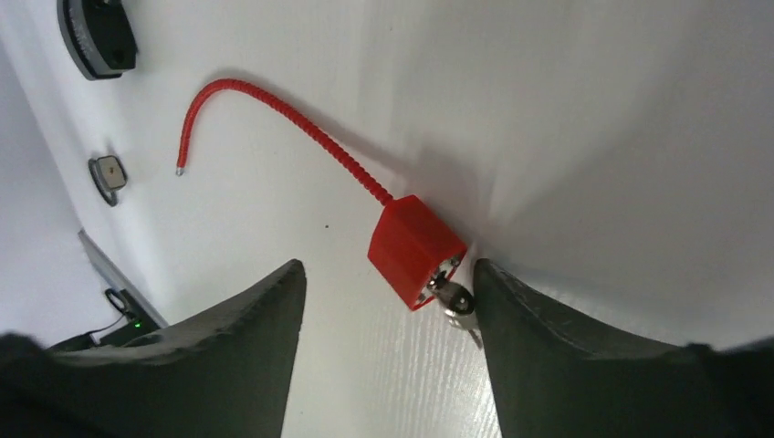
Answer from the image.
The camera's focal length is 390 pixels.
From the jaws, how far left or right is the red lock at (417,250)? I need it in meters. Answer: right 0.011
